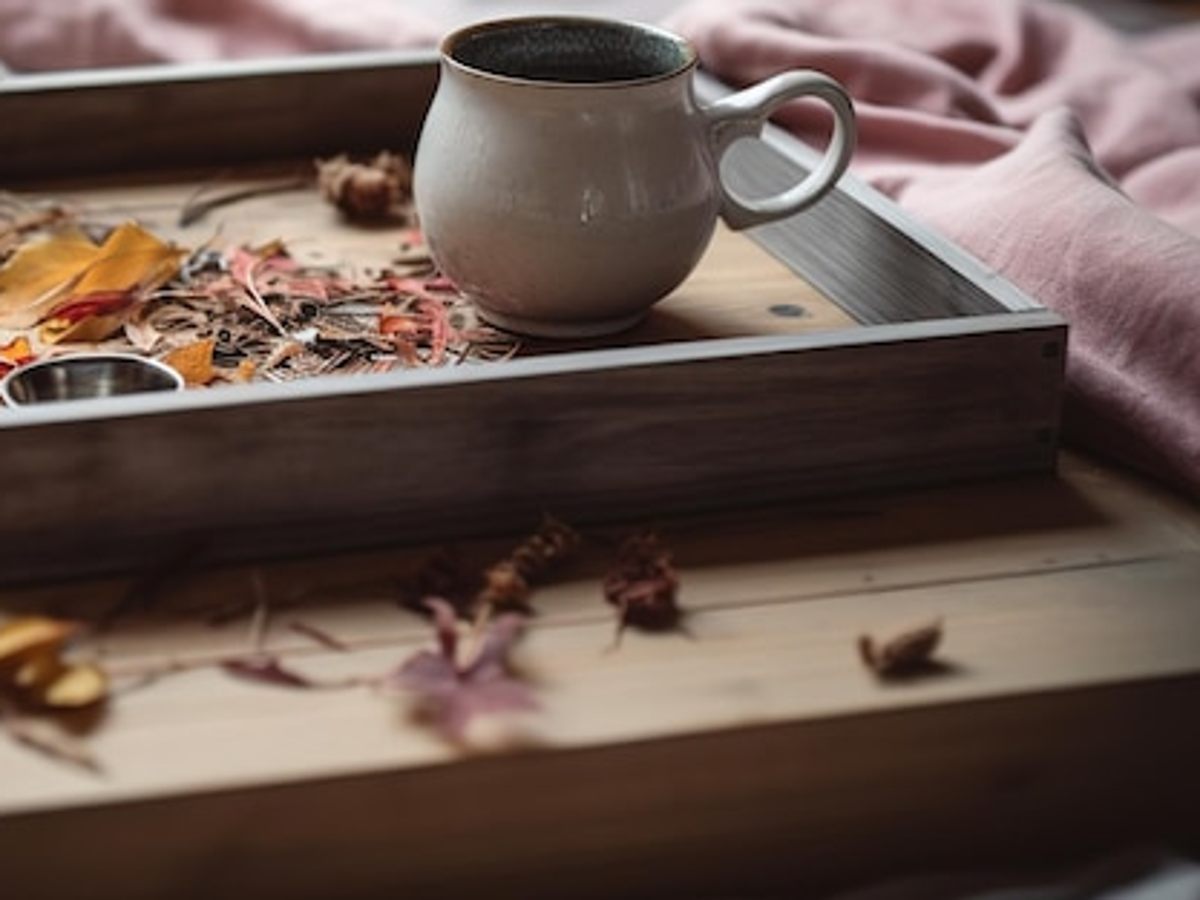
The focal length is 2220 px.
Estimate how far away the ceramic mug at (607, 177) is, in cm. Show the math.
Edges: (413, 169), (848, 169)
True size ~ 18.8 cm
Size in the image = 848 - 413 = 435 px
Distance from the camera = focal length * true size / size in the image = 2220 * 18.8 / 435 = 95.9 cm
